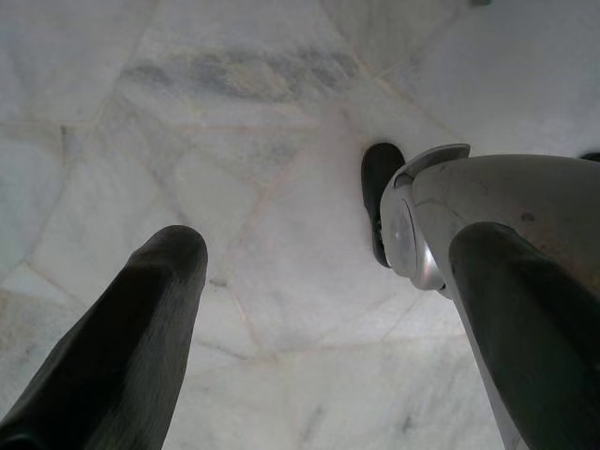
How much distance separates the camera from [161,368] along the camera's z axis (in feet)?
0.228

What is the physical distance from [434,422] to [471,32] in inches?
24.38

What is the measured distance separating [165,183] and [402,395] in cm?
52.9

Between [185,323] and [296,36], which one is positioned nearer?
[185,323]

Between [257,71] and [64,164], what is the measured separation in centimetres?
35.5

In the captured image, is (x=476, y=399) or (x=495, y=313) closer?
(x=495, y=313)

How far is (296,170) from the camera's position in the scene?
58.6cm

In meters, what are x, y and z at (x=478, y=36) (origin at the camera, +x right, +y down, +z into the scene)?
(0.247, -0.265, 0.532)

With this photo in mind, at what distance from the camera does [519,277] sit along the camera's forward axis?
0.245 ft

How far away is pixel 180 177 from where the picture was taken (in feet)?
1.991

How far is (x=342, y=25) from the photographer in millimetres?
549

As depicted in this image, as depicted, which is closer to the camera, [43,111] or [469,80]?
[469,80]

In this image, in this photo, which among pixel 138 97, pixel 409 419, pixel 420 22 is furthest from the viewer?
pixel 409 419

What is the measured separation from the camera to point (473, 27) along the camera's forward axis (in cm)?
53.1

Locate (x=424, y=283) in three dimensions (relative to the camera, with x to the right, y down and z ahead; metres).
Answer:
(0.086, 0.042, 0.271)

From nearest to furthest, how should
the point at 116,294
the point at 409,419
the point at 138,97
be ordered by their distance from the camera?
the point at 116,294 → the point at 138,97 → the point at 409,419

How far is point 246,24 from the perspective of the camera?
1.849 feet

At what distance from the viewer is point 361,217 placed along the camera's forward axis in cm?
59.0

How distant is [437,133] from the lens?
1.817 feet

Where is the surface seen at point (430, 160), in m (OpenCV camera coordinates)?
(0.091, -0.045, 0.271)

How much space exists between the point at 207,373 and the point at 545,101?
27.04 inches

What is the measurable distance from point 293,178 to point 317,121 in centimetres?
9.2

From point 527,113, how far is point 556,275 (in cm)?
56.4
